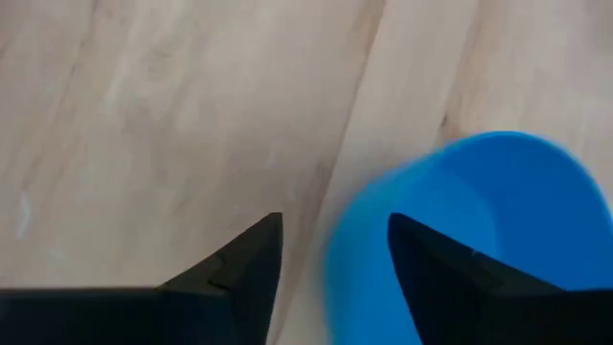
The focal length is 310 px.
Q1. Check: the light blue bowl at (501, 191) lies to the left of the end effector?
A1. No

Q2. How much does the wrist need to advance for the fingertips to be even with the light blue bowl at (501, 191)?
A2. 3.8 centimetres

